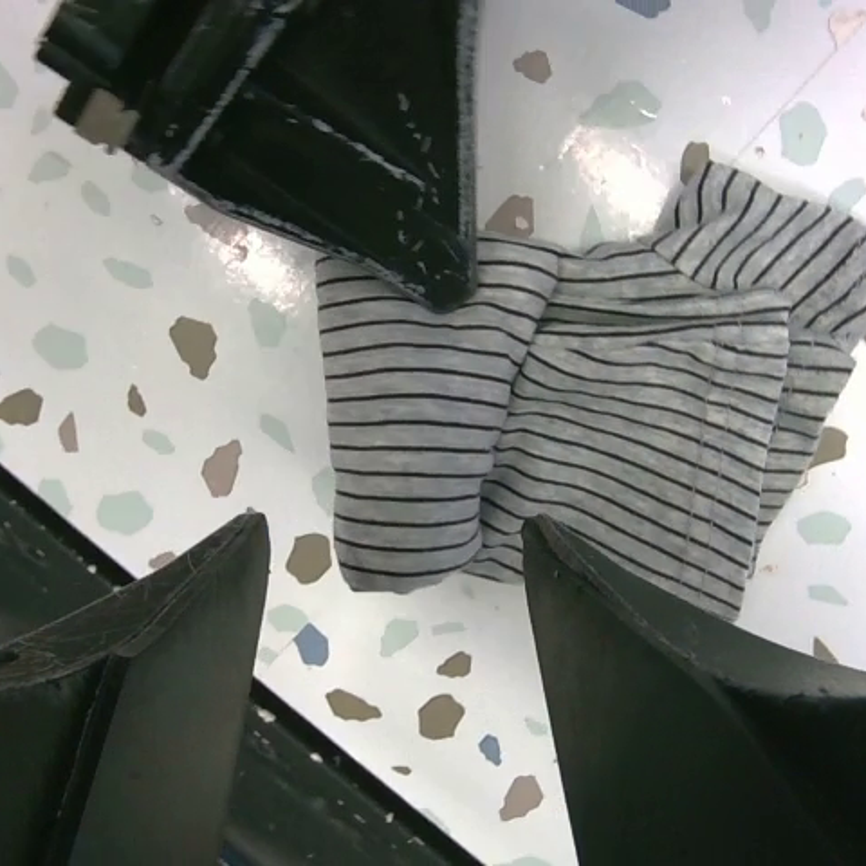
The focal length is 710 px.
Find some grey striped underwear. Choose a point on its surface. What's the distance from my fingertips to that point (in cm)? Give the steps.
Where the fingertips would meet: pixel (392, 529), depth: about 14.9 cm
Grey striped underwear: pixel (634, 392), depth: about 18.3 cm
Forward = object depth - fingertip depth = 18.3 - 14.9 = 3.4 cm
Right of the fingertips: about 6.2 cm
Down from the fingertips: about -3.1 cm
Straight-line distance = sqrt(forward^2 + right^2 + down^2) = sqrt(3.4^2 + 6.2^2 + (-3.1)^2) = 7.7 cm
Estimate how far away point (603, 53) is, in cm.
18.4
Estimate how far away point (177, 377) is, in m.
0.226
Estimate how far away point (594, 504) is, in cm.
19.4
